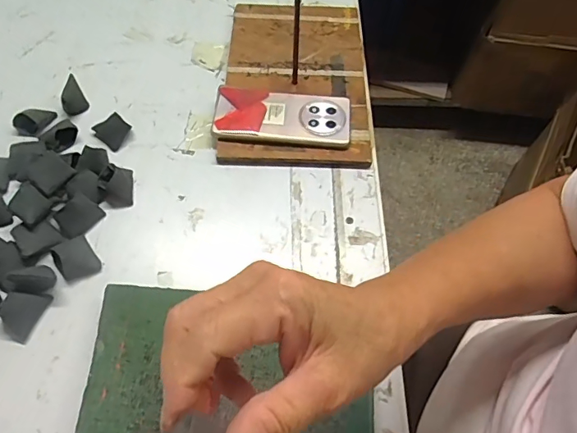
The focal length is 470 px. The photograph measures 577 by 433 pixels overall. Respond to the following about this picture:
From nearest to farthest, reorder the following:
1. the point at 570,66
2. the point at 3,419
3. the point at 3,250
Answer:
the point at 3,419 < the point at 3,250 < the point at 570,66

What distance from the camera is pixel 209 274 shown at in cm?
47.7

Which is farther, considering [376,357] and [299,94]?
[299,94]

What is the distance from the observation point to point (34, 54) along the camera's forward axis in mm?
617

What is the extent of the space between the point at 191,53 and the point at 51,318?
37.5 centimetres

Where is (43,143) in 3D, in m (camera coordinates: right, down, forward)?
(-0.287, -0.086, 0.528)

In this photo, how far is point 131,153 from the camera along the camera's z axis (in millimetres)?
541

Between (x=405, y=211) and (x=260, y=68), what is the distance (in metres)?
0.894

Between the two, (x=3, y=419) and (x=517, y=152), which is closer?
(x=3, y=419)

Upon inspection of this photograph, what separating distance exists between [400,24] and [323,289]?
1.128 meters

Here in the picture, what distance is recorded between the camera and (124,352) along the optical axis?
0.415 meters

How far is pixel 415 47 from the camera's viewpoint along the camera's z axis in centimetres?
123.3

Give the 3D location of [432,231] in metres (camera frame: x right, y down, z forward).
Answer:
(0.407, 0.037, 1.361)

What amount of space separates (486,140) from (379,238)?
3.777ft

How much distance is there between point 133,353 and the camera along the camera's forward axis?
41.5 centimetres

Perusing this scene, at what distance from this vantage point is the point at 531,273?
0.306m

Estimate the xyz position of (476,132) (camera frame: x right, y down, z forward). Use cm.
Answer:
(58.3, -26.7, 146.6)

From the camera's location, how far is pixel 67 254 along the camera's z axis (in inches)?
18.50

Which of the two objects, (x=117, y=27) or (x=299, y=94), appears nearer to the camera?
(x=299, y=94)

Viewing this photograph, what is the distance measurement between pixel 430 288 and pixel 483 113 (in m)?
1.265

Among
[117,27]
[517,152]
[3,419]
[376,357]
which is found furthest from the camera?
[517,152]

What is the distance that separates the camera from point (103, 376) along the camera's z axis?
0.406 m

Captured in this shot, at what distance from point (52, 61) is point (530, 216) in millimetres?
603
